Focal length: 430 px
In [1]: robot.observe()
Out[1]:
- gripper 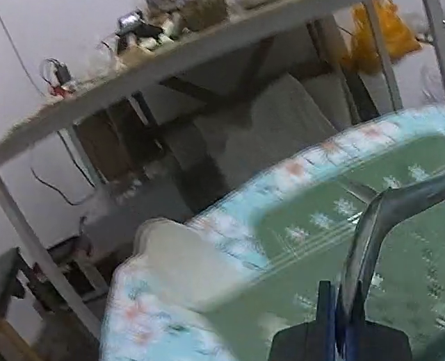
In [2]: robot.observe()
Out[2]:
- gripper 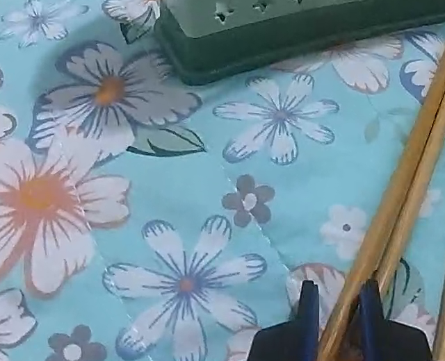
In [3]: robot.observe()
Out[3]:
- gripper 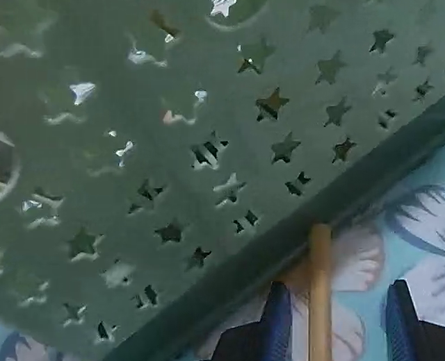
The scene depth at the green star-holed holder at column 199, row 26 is 3.1 in.
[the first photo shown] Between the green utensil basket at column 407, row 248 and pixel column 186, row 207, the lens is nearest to the green utensil basket at column 407, row 248.
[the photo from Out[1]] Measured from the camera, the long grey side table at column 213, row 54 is 32.8 in away.
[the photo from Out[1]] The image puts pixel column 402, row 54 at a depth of 64.6 in.
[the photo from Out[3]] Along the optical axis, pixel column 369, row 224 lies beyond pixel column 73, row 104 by 2.5 in.
